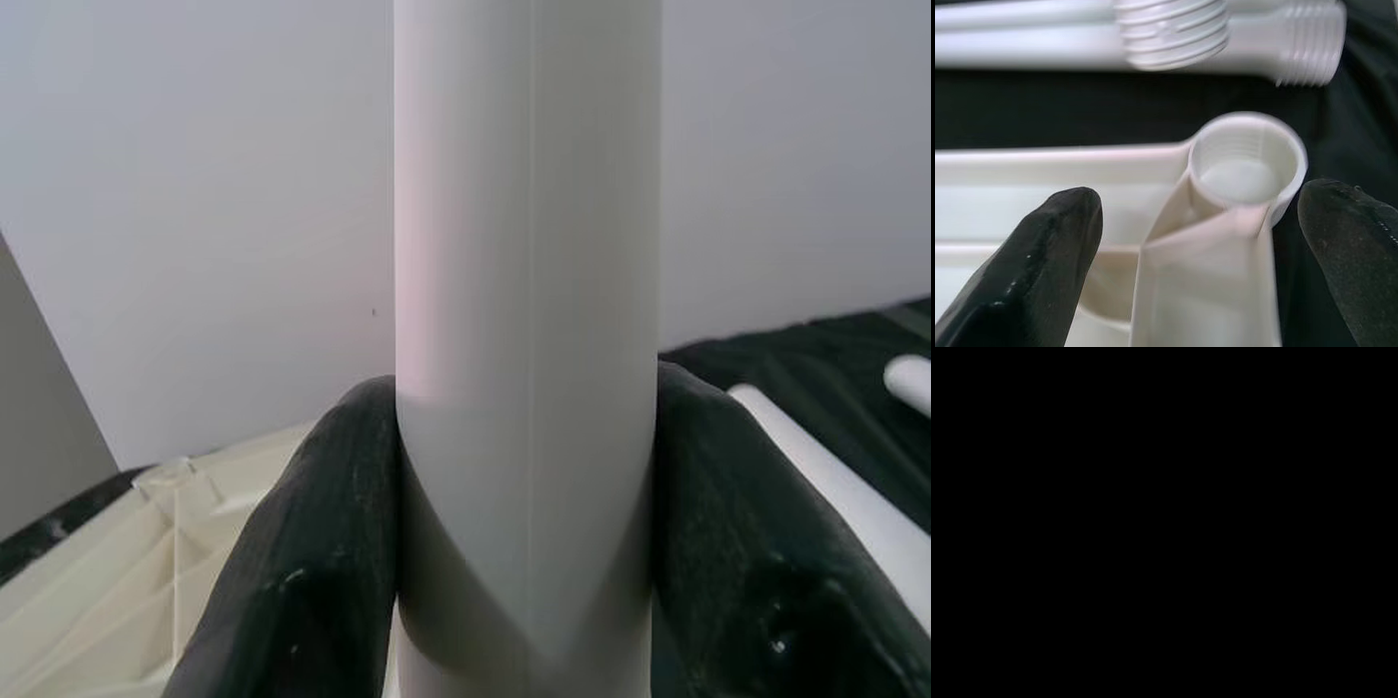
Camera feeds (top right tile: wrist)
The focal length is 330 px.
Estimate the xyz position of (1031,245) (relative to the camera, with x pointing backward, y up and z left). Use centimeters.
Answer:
(-6.5, -1.4, 2.7)

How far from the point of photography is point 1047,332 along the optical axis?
66mm

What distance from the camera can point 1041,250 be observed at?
64mm

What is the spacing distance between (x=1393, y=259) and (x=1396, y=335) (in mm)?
15

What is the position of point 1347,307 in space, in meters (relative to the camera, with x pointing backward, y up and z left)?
(-0.078, -0.033, -0.044)

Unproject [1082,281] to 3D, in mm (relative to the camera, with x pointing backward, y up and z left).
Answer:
(-90, -30, 23)

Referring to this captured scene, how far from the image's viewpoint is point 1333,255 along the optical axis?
83 millimetres

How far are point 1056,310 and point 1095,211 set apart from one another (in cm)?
3.3

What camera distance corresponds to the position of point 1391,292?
0.204ft

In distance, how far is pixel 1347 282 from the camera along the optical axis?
0.253 ft

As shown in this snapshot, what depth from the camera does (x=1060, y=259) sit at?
7.1 centimetres

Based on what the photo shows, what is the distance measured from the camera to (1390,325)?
0.207ft

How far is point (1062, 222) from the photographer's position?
2.89 inches

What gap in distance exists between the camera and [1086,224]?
90mm

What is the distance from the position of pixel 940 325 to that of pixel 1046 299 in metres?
0.017
